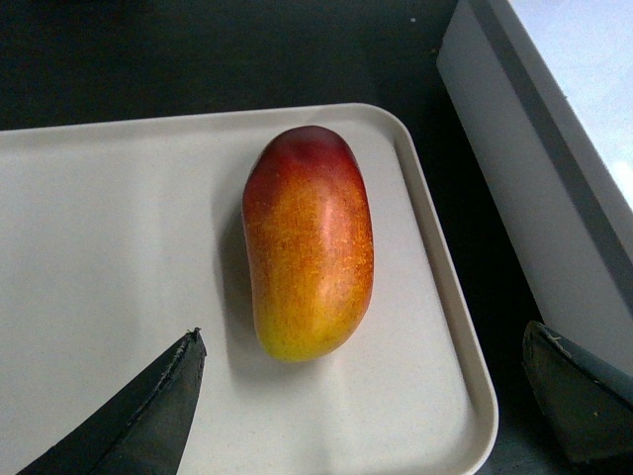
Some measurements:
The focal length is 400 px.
Input: Is the beige tray @ (100, 247)'s pixel x-coordinate greater than half the image width?
Output: No.
Input: Compared with panning left, does panning the camera right carry more or less chance of the white scale @ (555, 148) blocking the middle of the view?
Output: More.
